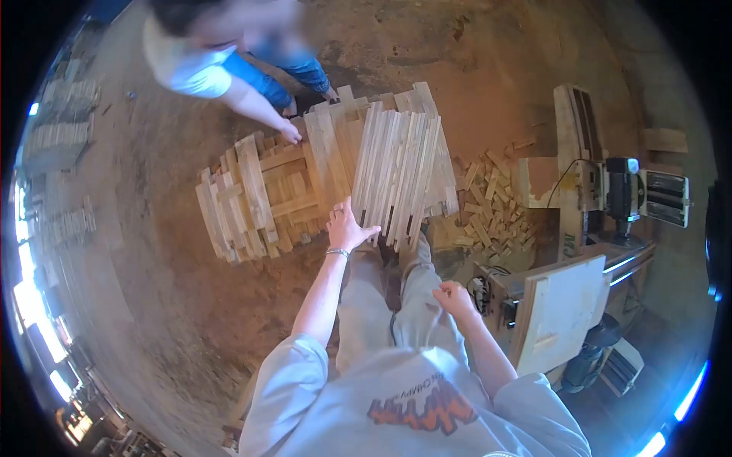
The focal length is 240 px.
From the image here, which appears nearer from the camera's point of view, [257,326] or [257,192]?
[257,192]

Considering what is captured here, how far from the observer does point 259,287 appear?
52.25 inches

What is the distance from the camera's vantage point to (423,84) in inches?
26.46

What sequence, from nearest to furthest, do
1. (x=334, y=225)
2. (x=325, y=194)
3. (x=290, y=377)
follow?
(x=290, y=377)
(x=334, y=225)
(x=325, y=194)

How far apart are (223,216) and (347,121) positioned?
2.216ft

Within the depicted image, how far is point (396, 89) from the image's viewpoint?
1.071 metres

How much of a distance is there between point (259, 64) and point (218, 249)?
32.75 inches

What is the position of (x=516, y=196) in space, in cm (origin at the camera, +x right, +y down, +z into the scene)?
(92.2, -26.1, 120.4)

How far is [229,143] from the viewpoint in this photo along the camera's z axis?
1.125 metres

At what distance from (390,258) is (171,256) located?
5.158 ft

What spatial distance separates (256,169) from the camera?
83.6 cm

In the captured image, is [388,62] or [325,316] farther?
[388,62]

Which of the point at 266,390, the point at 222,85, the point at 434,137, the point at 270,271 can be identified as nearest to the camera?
the point at 266,390

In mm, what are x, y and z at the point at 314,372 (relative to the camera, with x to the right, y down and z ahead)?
(-76, 198, 304)

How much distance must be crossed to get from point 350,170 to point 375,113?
207 millimetres

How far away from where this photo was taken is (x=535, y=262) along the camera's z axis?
1.308 metres

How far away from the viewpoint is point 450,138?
45.68 inches

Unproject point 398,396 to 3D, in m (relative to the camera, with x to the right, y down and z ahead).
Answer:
(0.054, 0.257, 0.319)

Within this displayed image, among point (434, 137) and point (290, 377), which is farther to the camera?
point (434, 137)

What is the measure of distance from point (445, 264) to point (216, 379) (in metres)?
2.173

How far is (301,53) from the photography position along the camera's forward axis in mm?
668

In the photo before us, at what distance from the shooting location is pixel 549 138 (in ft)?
3.386

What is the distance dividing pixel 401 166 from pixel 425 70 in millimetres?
807
